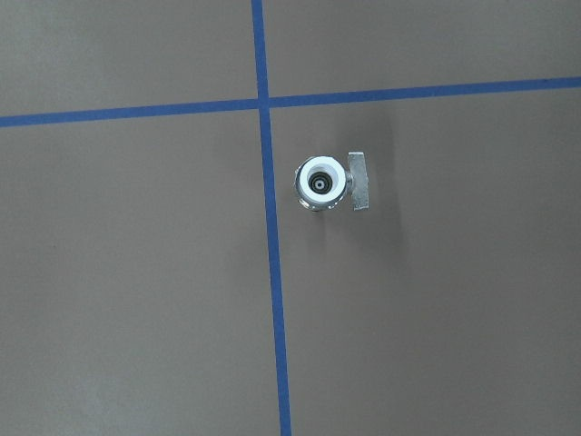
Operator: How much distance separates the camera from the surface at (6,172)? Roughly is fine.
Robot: 40cm
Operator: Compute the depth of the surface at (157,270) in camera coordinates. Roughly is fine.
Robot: 40cm
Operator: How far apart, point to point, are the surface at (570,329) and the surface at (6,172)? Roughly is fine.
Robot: 56cm
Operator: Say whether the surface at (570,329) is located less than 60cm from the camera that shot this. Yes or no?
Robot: yes
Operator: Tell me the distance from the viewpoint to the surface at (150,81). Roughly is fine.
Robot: 40cm
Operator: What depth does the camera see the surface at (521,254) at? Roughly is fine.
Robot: 40cm
